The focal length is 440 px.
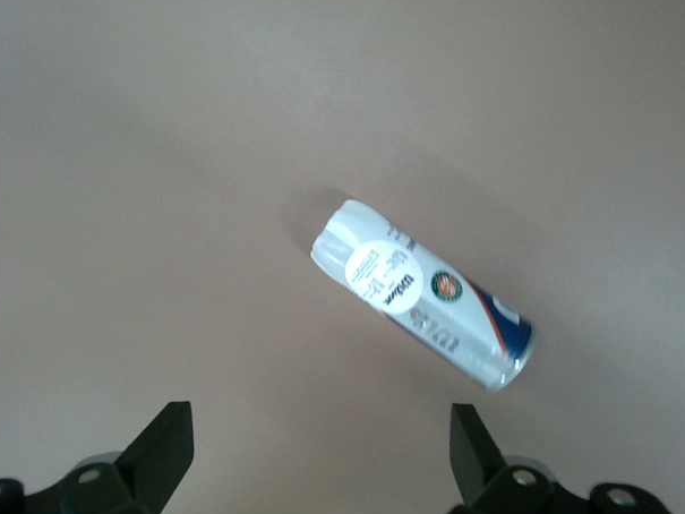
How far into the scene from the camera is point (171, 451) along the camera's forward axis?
13.4 centimetres

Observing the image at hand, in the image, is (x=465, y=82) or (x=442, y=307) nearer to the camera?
(x=442, y=307)

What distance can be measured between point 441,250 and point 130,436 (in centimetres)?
43.6

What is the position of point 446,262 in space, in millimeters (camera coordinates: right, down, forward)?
(107, 5, 448)

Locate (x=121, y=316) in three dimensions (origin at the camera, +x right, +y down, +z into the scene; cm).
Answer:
(-25.8, 6.9, 51.2)

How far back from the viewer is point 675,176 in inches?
15.85

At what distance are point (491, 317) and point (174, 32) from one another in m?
0.42

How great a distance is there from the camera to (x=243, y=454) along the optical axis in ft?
1.70

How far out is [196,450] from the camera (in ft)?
1.73

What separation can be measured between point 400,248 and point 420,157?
0.349ft

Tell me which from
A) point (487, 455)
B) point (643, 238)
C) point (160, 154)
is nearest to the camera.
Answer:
point (487, 455)

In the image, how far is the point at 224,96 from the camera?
0.45m

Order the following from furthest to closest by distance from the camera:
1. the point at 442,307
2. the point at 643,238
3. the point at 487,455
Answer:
the point at 643,238, the point at 442,307, the point at 487,455

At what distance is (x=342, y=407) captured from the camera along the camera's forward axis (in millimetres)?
489

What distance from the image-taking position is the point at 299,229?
1.525ft

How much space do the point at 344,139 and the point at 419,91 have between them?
86 millimetres

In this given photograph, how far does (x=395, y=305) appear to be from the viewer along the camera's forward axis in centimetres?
38.8

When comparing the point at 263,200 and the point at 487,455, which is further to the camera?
the point at 263,200

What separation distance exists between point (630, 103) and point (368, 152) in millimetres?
245

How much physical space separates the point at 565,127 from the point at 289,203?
0.916ft

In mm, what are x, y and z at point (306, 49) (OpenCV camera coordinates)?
(-36, -205, 435)

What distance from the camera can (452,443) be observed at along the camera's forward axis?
15.0 centimetres
